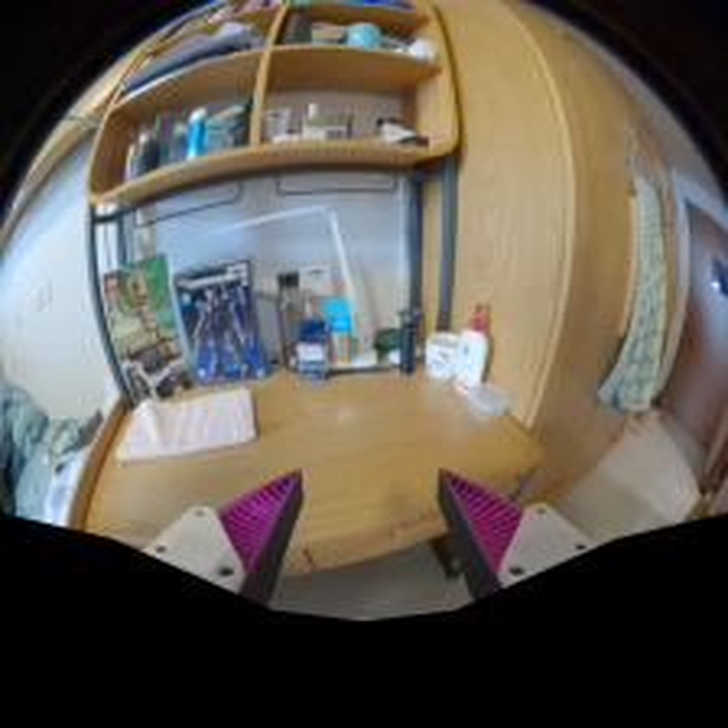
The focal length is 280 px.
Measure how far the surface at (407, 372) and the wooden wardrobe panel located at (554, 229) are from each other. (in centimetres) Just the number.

48.9

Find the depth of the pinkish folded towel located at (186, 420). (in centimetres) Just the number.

52.9

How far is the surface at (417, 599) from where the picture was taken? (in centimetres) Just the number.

79.5

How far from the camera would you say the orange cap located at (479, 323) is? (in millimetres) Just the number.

569

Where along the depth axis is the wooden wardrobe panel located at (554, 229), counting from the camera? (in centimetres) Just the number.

35.0

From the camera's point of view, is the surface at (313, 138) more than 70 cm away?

no

